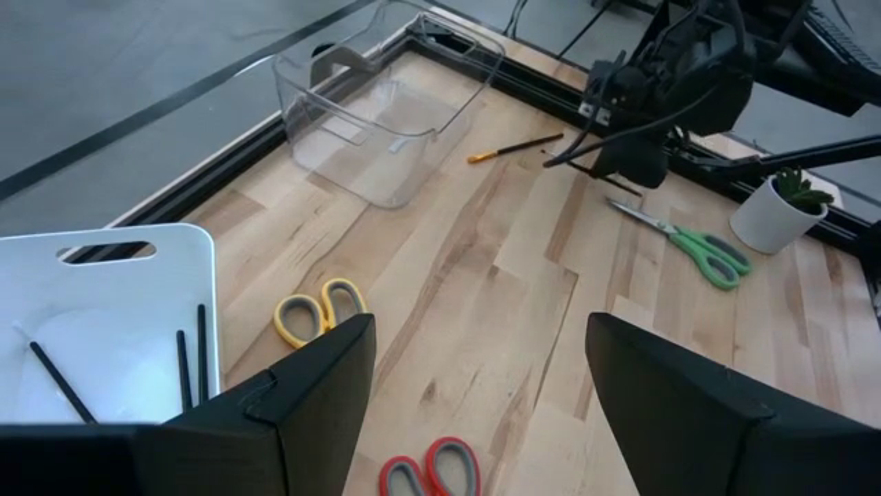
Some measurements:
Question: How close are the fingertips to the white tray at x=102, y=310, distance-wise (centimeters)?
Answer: About 35.9 cm.

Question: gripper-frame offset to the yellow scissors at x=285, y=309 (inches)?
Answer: Left 5.7 in; down 4.6 in; forward 9.4 in.

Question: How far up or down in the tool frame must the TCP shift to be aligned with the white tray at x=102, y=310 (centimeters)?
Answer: Down 10.3 cm.

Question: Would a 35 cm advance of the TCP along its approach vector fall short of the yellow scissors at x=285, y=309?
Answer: No.

